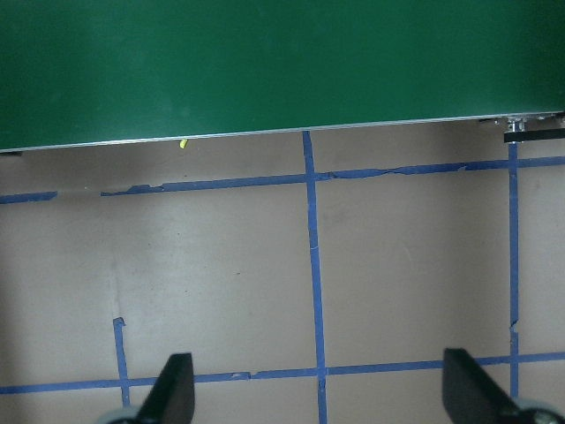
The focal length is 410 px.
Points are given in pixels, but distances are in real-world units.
The distance from the point at x=212, y=81 to the point at x=20, y=291 is 35 centimeters.
The point at x=526, y=291 lies at roughly 50 centimeters from the camera.
The point at x=20, y=291 is at a depth of 50 centimeters.
The point at x=173, y=300 sits 50 centimeters from the camera.
The distance from the camera to the point at x=18, y=212 is 49 centimeters.
The scene depth at the point at x=212, y=81 is 40 centimeters.
